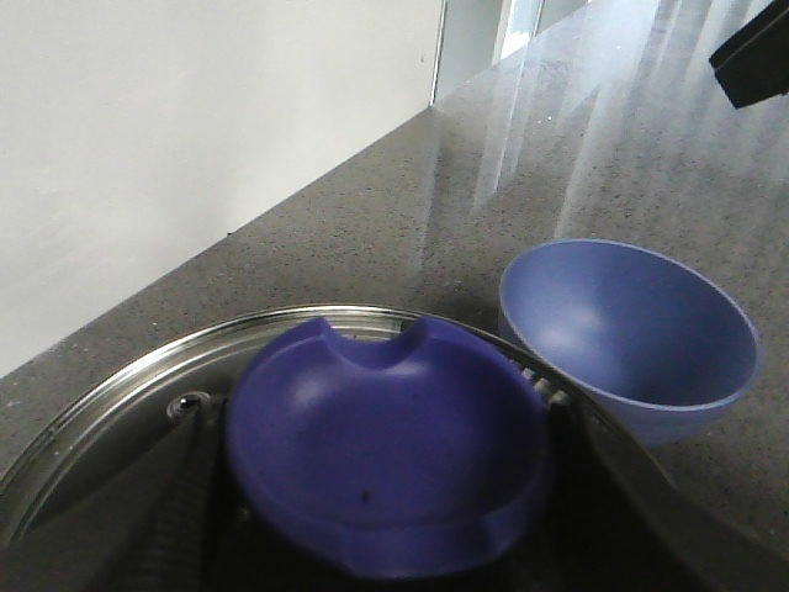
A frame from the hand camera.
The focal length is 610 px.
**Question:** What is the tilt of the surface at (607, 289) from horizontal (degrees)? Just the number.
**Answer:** 75

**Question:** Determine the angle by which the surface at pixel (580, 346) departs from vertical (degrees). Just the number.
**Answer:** 80

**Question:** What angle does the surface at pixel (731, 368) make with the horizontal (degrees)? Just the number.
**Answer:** 70

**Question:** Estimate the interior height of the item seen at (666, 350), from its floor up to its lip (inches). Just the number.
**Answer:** 2.5

